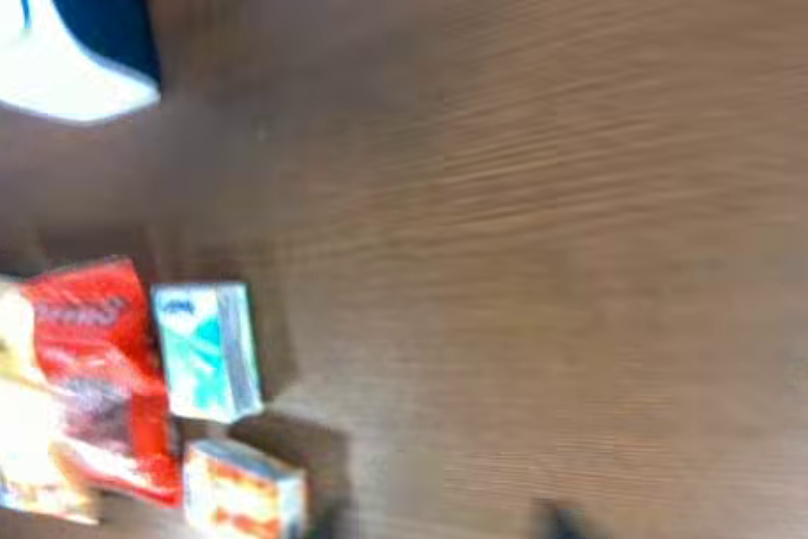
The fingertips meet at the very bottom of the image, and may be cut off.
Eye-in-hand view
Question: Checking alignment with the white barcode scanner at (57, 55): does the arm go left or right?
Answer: left

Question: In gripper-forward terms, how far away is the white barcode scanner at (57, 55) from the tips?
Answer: approximately 232 millimeters

